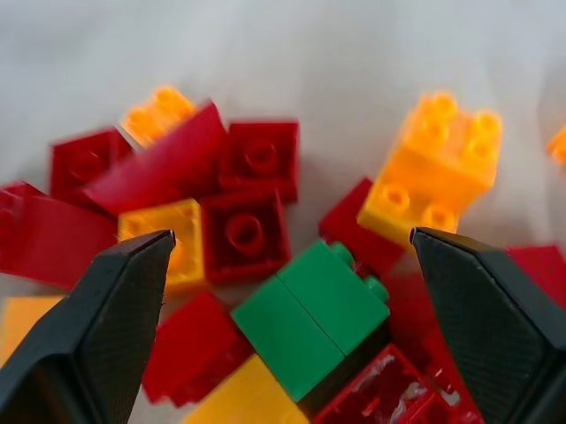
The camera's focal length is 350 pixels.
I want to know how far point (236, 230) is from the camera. About 5.0 inches from the camera.
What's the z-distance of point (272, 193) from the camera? Its depth is about 5.1 inches.
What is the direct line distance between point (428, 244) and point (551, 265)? It's about 2.3 inches.
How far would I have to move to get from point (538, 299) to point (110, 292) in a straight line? Somewhere around 3.1 inches.
